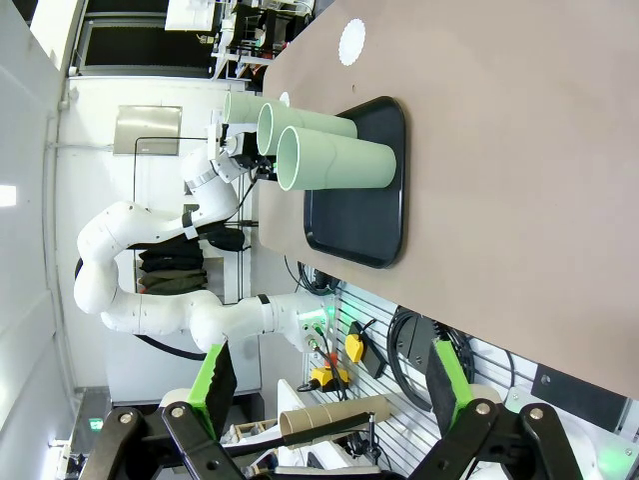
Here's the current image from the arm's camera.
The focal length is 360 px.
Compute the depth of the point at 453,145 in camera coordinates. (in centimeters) ~40.9 cm.
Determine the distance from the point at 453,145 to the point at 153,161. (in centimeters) ~420.3 cm.
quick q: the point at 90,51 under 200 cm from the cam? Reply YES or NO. NO.
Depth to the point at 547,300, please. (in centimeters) ~30.1 cm.
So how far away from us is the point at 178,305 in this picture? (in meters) ~0.923 m.
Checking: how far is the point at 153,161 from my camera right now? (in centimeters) ~390.0 cm.
